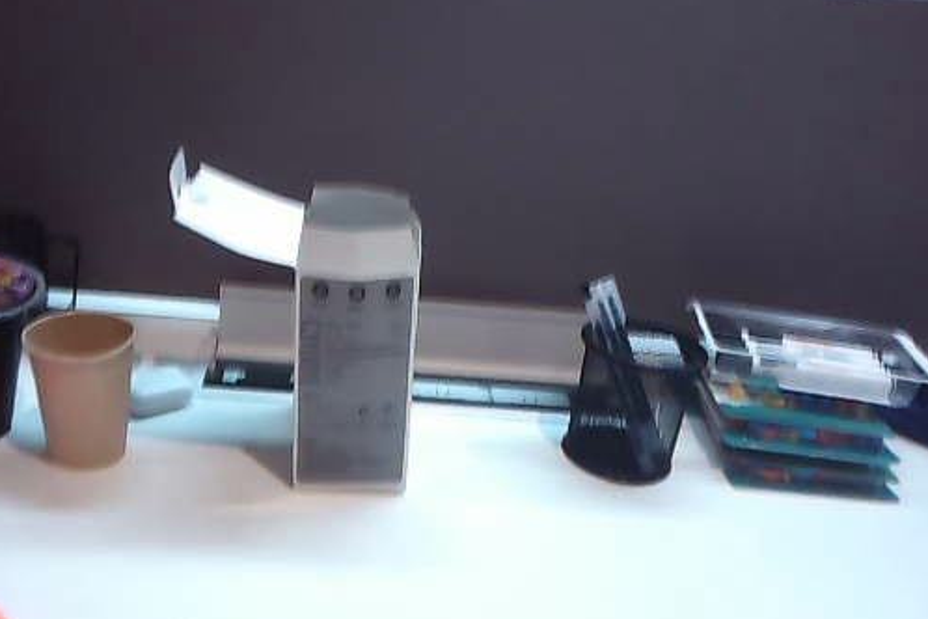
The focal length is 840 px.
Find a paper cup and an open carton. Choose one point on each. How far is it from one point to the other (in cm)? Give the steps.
Paper cup: at (88, 390), depth ~ 56.3 cm
Open carton: at (356, 336), depth ~ 53.9 cm
Gap in the image plane ~ 18.2 cm
Depth gap = 56.3 - 53.9 = 2.4 cm
Distance = sqrt(gap in the image plane**2 + depth gap**2) = sqrt(18.2**2 + 2.4**2) = 18.4 cm
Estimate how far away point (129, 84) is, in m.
0.727
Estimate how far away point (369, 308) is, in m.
0.531
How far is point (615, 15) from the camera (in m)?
0.696
